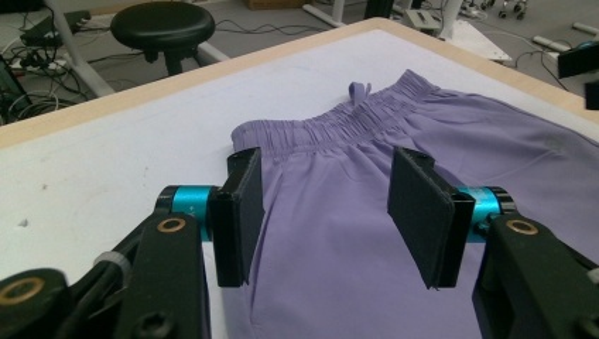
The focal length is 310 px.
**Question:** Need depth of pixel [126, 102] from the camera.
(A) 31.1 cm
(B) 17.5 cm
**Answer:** A

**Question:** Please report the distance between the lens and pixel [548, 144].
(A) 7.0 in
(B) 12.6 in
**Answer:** B

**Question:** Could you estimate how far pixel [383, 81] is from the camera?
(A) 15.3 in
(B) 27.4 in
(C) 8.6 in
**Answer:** A

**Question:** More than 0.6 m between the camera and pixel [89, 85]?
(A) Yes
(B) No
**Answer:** A

